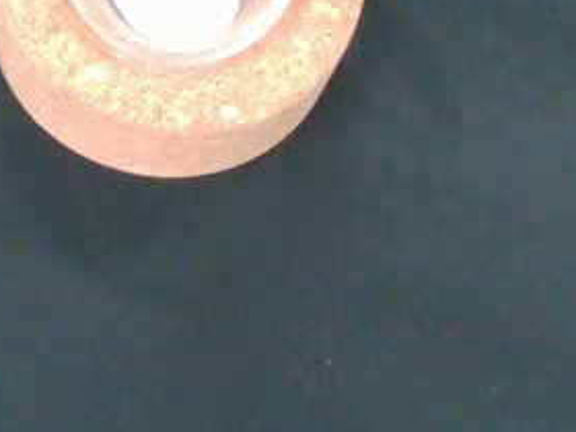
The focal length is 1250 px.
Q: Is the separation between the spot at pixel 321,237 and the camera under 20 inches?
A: Yes
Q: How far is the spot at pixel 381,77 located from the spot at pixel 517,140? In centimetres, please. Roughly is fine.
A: Straight line: 3 centimetres.
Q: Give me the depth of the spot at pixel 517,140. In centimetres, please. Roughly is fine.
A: The camera is 29 centimetres from the spot at pixel 517,140.
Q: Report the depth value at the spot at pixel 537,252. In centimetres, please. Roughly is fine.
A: That's 28 centimetres.
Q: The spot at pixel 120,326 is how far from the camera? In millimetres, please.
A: Its depth is about 258 millimetres.
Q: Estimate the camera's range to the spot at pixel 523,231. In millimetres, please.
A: About 281 millimetres from the camera.
